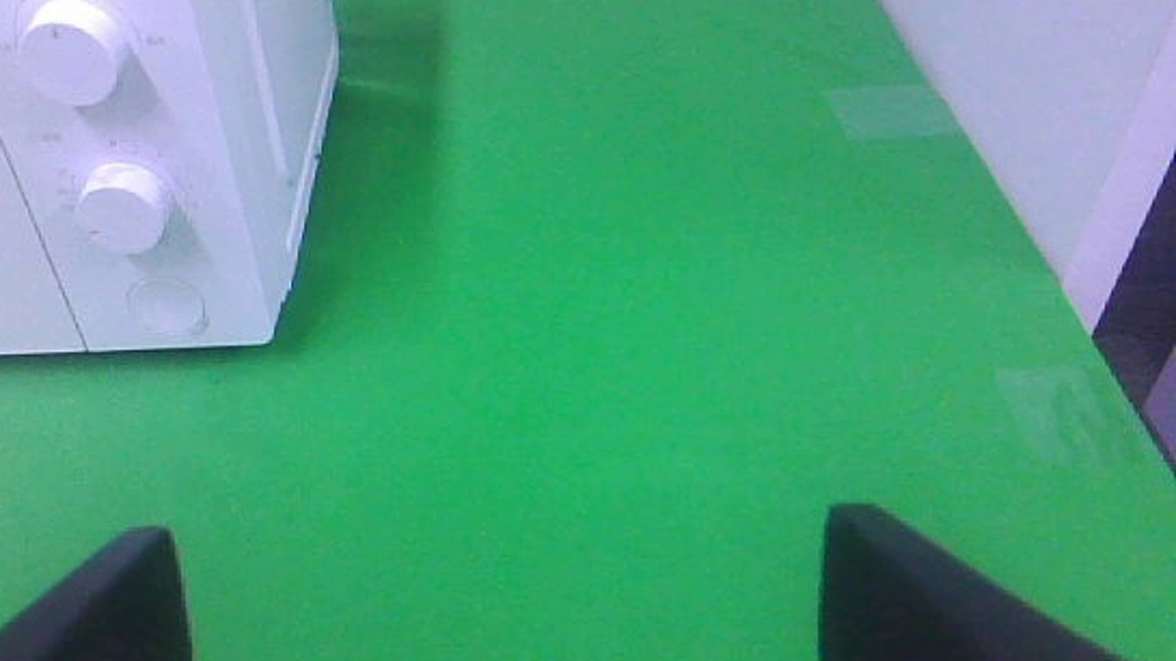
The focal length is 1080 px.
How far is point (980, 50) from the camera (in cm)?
64.4
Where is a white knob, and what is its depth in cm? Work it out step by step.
Position in the image: (124, 208)
Edges: (110, 249), (138, 165)
Size in pixels = √((138 - 110)² + (249 - 165)²) = 89 px
Actual size ≈ 4.0 cm
Depth = focal length × actual size / size in pixels = 1080 × 4.0 / 89 = 48.5 cm
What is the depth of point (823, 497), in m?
0.492
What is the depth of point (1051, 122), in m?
0.572
